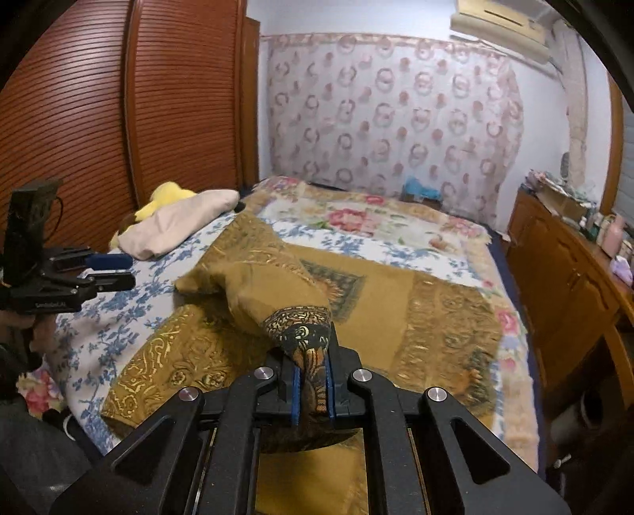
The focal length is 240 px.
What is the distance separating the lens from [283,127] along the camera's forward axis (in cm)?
203.9

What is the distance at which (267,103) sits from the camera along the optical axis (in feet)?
6.383

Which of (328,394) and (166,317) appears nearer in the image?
(328,394)

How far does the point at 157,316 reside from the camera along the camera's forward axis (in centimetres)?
26.9

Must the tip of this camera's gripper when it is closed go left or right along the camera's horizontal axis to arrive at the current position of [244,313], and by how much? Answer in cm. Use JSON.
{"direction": "left", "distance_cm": 3.6}

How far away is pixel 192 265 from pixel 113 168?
78.3 centimetres

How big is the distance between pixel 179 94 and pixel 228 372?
120.4 cm

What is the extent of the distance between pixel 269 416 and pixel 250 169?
2.346 m

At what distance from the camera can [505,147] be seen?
1.310 metres

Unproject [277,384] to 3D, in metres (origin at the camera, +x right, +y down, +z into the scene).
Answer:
(-0.011, 0.042, 0.075)

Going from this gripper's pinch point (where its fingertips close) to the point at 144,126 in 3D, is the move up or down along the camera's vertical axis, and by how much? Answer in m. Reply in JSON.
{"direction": "up", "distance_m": 0.598}

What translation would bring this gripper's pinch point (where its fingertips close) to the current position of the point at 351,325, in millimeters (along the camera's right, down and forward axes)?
(44, 33, 131)

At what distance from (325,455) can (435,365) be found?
137mm

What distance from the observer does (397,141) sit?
1742mm

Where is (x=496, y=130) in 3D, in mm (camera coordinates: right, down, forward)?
(1458, -1031, 1279)

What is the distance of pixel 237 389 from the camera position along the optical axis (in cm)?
6.7

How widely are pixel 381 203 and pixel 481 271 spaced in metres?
0.701

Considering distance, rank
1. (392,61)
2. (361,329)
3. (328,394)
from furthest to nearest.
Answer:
(392,61)
(361,329)
(328,394)

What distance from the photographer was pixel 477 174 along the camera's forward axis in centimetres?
153.7

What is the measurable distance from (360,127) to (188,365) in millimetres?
2110

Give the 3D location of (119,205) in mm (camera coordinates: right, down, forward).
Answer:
(-797, -239, 773)

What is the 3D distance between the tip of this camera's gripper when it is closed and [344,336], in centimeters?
13.0

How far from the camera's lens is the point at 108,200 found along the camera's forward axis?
0.717m

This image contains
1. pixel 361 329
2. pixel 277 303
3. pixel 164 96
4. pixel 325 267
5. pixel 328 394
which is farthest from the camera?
pixel 164 96

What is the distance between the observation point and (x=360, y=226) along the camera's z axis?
1113 mm

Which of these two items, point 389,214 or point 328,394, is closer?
point 328,394
